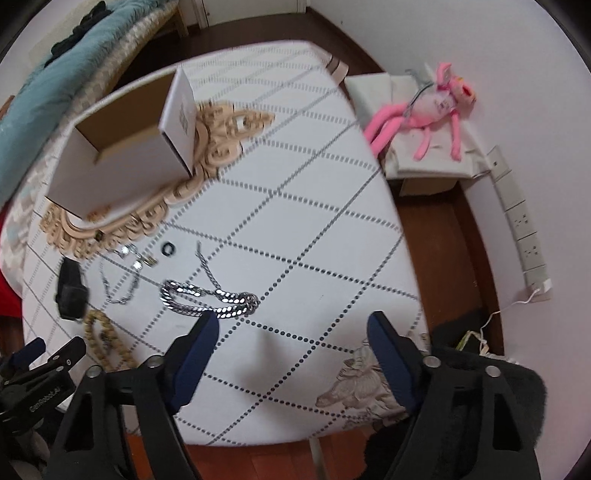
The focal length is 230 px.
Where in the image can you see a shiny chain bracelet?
[211,298]

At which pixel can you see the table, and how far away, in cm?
(313, 207), 20.3 cm

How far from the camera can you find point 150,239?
19.4 cm

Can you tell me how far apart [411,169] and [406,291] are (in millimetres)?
433

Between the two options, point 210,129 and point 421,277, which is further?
point 421,277

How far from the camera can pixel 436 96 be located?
484 millimetres

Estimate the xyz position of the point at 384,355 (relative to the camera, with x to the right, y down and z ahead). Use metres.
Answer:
(0.038, 0.048, 0.084)

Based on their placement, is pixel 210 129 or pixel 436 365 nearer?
pixel 436 365

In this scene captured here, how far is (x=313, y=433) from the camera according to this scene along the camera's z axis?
0.142 m

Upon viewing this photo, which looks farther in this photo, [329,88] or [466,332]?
[466,332]

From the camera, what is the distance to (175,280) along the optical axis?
18.2 centimetres

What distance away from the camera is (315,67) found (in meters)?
0.279

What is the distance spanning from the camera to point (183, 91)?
7.46 inches

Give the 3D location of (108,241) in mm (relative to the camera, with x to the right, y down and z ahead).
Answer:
(-203, -2, 193)

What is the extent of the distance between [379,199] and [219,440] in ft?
0.868

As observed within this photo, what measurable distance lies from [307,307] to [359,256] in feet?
0.196

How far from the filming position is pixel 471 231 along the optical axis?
2.011 feet

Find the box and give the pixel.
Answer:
(117, 162)

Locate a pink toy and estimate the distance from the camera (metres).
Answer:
(427, 113), 0.523 metres

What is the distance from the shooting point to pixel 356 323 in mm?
172

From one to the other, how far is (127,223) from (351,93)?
27.80 inches
